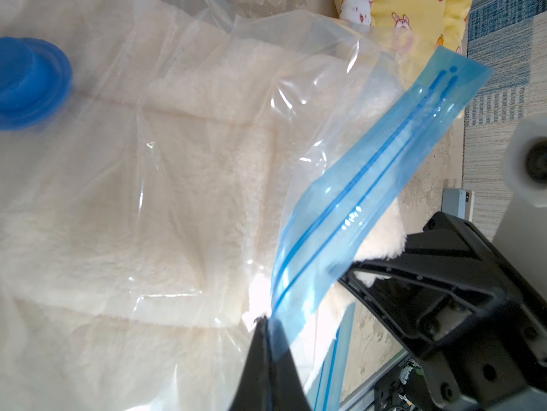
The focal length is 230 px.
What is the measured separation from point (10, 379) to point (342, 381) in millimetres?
395

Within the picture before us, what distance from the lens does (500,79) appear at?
0.553m

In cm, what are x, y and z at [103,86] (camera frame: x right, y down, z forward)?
(-13.0, -8.5, 17.3)

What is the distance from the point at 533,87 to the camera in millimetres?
511

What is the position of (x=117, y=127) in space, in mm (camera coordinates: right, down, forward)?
(-124, -58, 180)

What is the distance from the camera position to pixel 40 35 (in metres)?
0.152

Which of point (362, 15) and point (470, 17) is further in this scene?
point (470, 17)

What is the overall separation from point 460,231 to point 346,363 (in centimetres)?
32.3

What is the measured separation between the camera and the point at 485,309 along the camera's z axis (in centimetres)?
11.5

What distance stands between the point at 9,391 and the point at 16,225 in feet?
0.367

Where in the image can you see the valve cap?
[11, 81]

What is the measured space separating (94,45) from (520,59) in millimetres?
814

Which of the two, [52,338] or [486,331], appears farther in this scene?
[52,338]

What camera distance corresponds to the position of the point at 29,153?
15.5 centimetres

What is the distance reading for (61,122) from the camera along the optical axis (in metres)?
0.162

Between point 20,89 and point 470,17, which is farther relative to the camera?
point 470,17

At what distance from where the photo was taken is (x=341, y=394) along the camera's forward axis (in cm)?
37.8

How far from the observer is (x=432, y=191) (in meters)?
0.485
